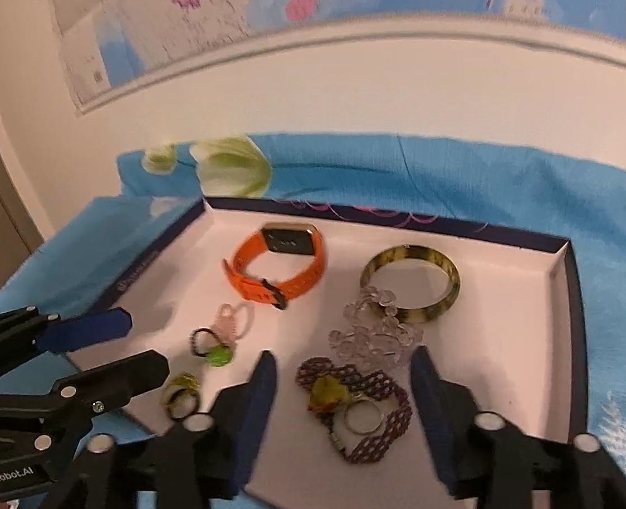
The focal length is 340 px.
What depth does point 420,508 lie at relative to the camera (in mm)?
108

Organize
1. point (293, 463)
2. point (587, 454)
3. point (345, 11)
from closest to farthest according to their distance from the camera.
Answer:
point (587, 454) < point (293, 463) < point (345, 11)

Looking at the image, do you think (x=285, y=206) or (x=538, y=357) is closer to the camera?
(x=538, y=357)

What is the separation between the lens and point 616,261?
172mm

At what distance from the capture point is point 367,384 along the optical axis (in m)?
0.156

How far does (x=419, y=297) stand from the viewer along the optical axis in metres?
0.195

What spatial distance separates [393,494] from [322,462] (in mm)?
36

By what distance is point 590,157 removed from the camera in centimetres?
20.9

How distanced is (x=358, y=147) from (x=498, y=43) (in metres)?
0.156

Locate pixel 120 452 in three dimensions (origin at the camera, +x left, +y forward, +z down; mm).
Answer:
(49, 65, 48)

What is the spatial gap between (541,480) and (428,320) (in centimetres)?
12.7

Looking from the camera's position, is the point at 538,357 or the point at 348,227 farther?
the point at 348,227

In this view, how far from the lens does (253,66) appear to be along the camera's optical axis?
0.312 meters

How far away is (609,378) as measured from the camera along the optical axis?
120mm

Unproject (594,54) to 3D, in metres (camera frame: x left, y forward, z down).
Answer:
(-0.207, 0.158, -0.159)

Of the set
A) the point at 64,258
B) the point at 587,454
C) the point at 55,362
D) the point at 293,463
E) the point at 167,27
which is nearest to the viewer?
the point at 587,454

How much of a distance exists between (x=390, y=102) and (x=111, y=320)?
0.893 ft

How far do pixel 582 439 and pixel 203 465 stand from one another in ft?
0.305

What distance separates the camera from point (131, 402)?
0.177 metres

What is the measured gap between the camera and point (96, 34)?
0.364 m

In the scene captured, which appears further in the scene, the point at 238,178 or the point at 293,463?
the point at 238,178

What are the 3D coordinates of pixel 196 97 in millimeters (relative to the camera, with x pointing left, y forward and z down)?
(144, 369, -191)

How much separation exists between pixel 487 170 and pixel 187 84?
0.347 meters
